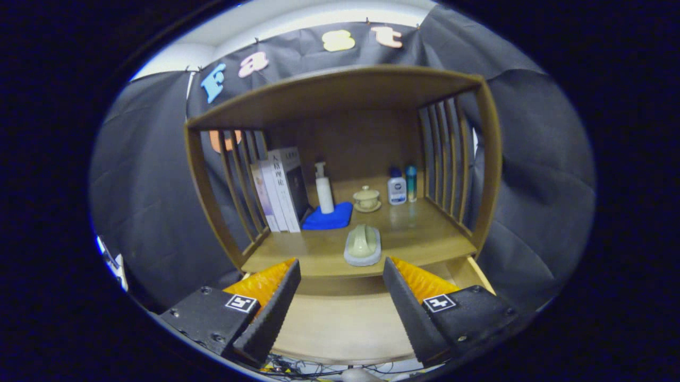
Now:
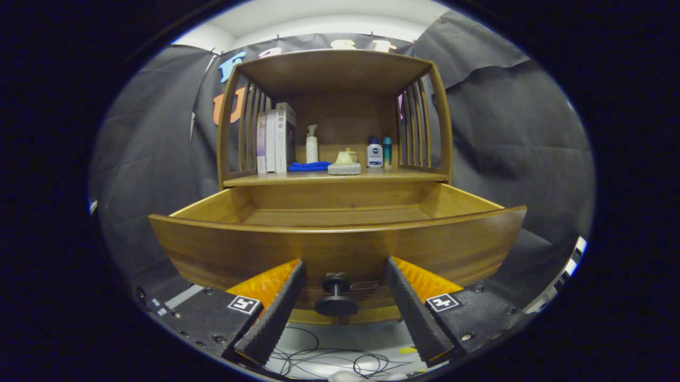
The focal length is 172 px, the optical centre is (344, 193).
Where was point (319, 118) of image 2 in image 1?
[326, 149]
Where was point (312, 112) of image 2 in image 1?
[318, 142]
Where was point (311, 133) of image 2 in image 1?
[320, 173]
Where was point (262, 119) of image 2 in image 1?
[257, 173]
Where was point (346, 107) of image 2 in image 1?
[357, 131]
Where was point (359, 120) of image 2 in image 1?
[376, 146]
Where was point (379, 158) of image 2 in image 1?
[402, 194]
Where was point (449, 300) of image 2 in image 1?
on the gripper
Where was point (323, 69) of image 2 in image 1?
[314, 97]
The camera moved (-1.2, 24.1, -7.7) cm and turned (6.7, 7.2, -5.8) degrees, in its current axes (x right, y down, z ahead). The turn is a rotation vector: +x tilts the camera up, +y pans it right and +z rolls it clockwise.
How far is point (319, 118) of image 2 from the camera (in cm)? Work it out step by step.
In image 1: (326, 149)
Lens distortion: too large to triangulate
Estimated depth ≈ 63.0 cm
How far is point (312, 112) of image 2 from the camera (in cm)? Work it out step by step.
In image 1: (318, 142)
Lens distortion: too large to triangulate
Estimated depth ≈ 62.2 cm
